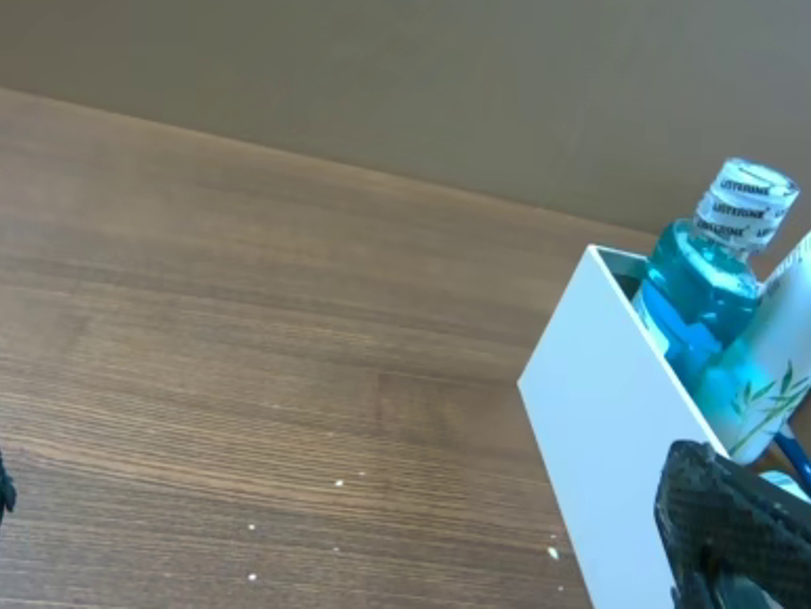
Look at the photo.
How far forward of the tool tip is the tube at (759,379), along the tool axis?

Around 18.3 cm.

How far forward of the tool tip is the bottle at (698,295), along the tool axis?

Around 19.4 cm.

How far is the bottle at (698,295) laterally from where the fingertips are?

16.6 cm right.

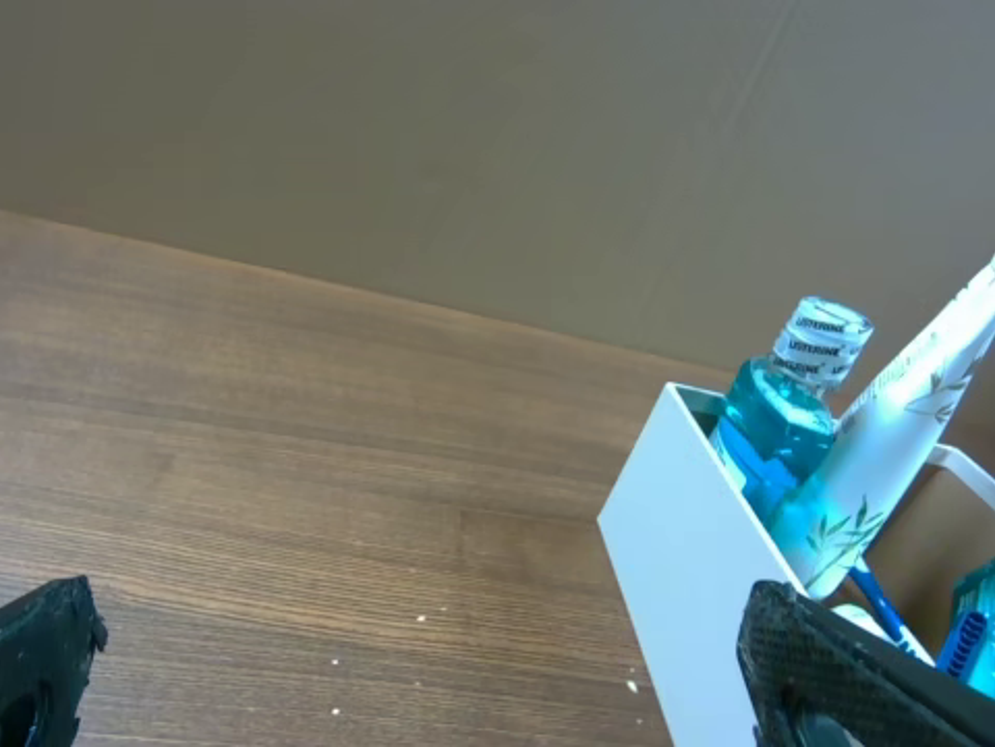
How far forward of the tool tip is the tube at (830,515), along the tool axis?

Around 18.4 cm.

How far forward of the tool tip is the bottle at (772,438), along the tool axis?

Around 19.5 cm.

How far is the tube at (830,515) laterally from where the fingertips are?

19.5 cm right.

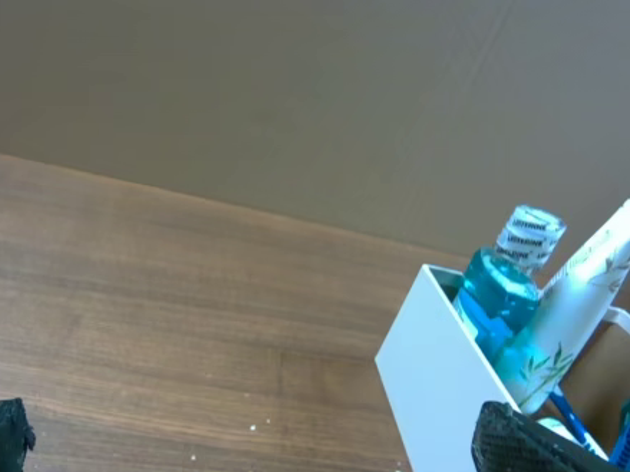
How far forward of the tool tip is the tube at (533,363), along the tool axis?

Around 18.4 cm.

How far forward of the tool tip is the bottle at (495,301), along the tool axis?

Around 19.5 cm.

How far is the bottle at (495,301) laterally from where the fingertips are?

16.3 cm right.

